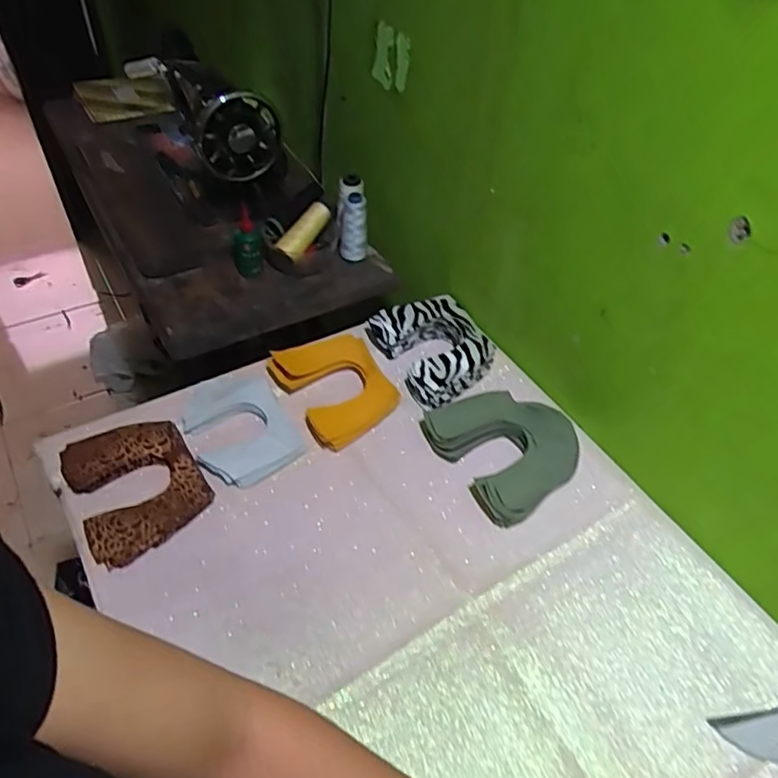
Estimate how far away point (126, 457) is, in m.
0.672
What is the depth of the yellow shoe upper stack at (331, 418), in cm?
78.5
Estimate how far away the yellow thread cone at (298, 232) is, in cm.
96.1
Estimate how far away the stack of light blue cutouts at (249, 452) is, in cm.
74.6
